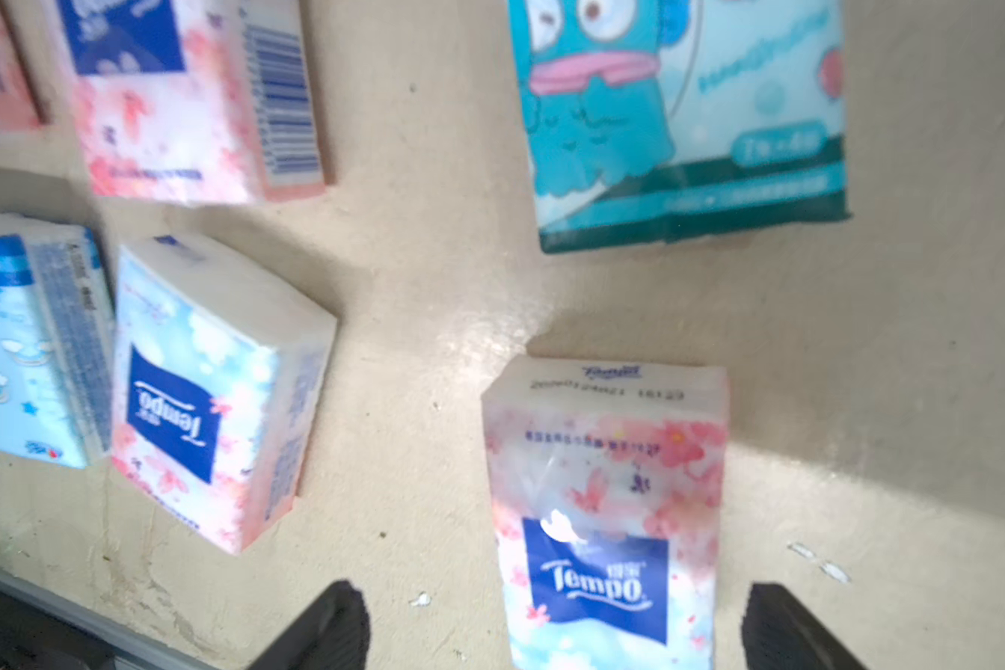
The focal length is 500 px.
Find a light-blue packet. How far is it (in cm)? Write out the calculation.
Pixel: (676, 21)
Endpoints: (515, 69), (841, 65)
Apparent span = sqrt((841 - 515)^2 + (69 - 65)^2) = 326 px
True span: about 5.2 cm
Distance from the camera = focal length * true span / apparent span = 500 * 5.2 / 326 = 8.0 cm
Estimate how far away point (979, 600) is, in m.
0.122
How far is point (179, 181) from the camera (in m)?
0.114
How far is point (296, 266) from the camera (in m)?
0.149
